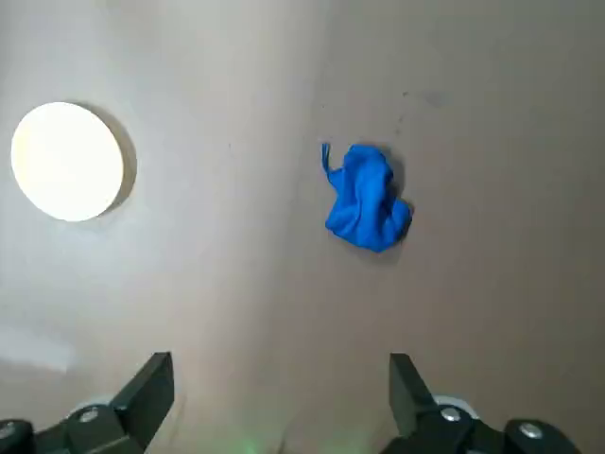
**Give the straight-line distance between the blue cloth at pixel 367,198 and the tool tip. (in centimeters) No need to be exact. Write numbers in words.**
Forty-one centimetres.

